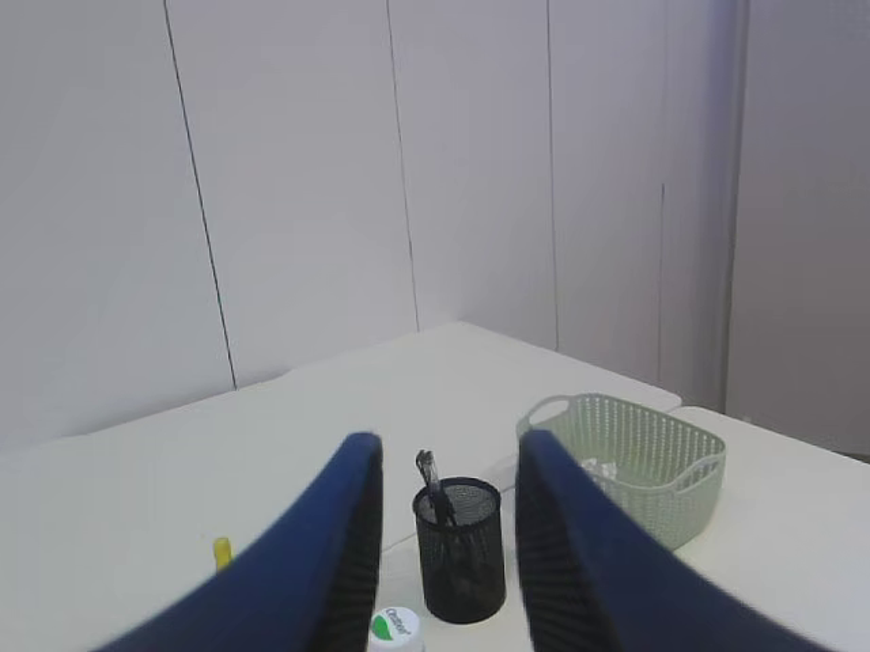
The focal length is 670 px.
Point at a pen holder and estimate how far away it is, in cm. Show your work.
Position in the image: (464, 553)
Edge pixels: (420, 553), (502, 548)
Size in the image = sqrt((502 - 420)^2 + (553 - 548)^2) = 82 px
Physical size ≈ 7.5 cm
Depth = focal length * physical size / size in the image = 670 * 7.5 / 82 = 61.3 cm
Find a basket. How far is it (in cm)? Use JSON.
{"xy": [674, 488], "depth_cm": 64.0}
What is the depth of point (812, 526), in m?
0.695
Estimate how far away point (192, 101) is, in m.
1.083
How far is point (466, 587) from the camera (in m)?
0.609
